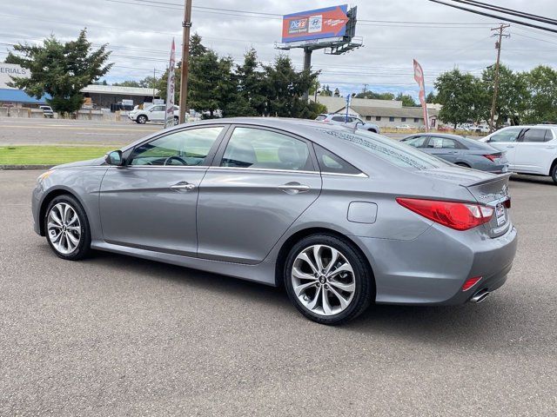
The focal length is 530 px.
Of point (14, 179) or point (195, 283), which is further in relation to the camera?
point (14, 179)

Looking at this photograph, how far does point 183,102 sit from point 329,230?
14.2 meters

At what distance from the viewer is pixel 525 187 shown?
49.0 ft

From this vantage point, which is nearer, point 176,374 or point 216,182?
point 176,374

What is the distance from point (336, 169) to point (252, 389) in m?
1.85

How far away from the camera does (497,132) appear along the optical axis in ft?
52.9

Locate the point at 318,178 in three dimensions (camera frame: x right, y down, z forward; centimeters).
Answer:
(32, -24, 425)

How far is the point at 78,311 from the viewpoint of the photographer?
4.28 m

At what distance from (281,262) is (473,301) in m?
1.51

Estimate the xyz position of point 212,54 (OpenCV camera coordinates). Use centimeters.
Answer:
(-360, -847, 2925)

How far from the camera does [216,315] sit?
432 cm

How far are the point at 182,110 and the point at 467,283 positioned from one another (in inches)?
588

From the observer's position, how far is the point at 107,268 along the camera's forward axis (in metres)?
5.47

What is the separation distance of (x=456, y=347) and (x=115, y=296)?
2842mm

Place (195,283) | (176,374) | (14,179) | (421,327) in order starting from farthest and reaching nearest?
(14,179) > (195,283) > (421,327) > (176,374)

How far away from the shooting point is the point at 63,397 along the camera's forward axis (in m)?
3.02

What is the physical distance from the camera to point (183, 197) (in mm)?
4832

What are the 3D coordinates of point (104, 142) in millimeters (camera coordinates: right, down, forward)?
(-7735, -2951, 23656)

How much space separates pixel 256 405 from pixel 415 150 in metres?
3.10

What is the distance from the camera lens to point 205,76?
96.6ft

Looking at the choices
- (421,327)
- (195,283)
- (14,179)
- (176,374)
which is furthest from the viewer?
(14,179)

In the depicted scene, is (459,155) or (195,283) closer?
(195,283)

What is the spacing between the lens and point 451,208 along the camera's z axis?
377 centimetres
